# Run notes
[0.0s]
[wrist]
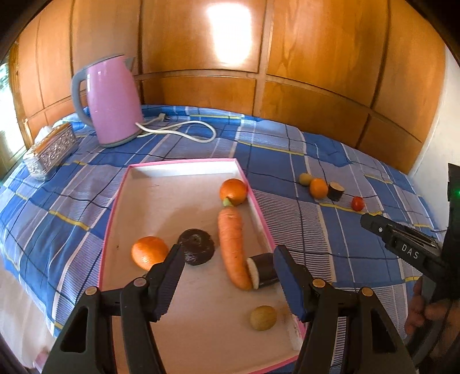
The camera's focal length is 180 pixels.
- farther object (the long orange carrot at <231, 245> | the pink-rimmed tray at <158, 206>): the pink-rimmed tray
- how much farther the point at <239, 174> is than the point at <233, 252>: 9.5 cm
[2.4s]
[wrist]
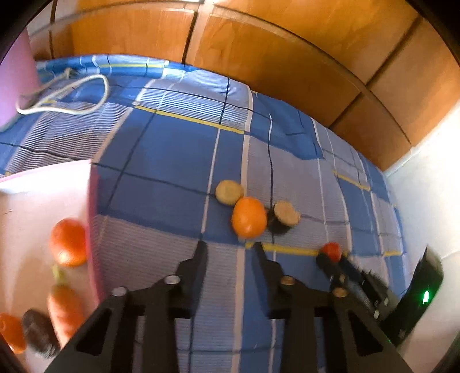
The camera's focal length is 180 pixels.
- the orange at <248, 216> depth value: 15.9 cm
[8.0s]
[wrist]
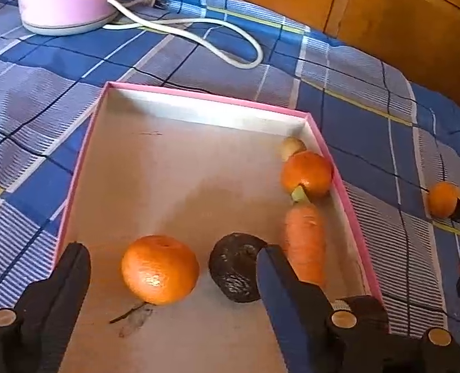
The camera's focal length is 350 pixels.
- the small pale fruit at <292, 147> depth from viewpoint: 28.4 cm
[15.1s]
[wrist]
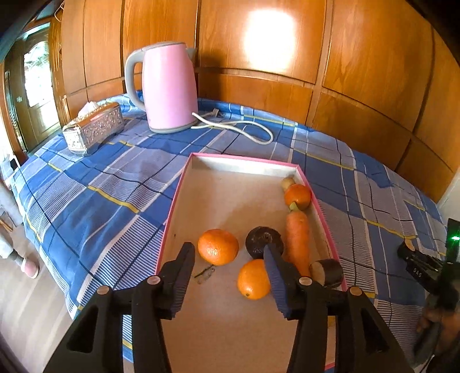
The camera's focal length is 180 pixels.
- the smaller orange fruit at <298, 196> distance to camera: 23.1 cm
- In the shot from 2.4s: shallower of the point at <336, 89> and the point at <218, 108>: the point at <218, 108>
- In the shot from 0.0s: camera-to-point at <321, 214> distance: 26.9 cm
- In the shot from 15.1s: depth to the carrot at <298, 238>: 18.5 cm
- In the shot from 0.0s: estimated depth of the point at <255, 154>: 37.5 cm
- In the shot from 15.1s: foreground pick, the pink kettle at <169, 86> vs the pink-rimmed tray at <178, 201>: the pink-rimmed tray
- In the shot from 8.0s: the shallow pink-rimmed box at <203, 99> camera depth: 28.8 cm
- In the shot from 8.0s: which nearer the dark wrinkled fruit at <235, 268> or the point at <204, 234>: the dark wrinkled fruit at <235, 268>
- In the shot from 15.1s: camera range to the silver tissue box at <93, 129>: 33.1 cm
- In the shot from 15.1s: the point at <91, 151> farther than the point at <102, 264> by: 19.0 cm
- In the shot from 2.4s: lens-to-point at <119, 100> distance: 19.5 cm
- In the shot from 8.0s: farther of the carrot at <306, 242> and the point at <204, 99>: the point at <204, 99>
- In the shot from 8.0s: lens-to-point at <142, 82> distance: 33.3 cm
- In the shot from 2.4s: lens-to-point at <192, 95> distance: 23.7 cm
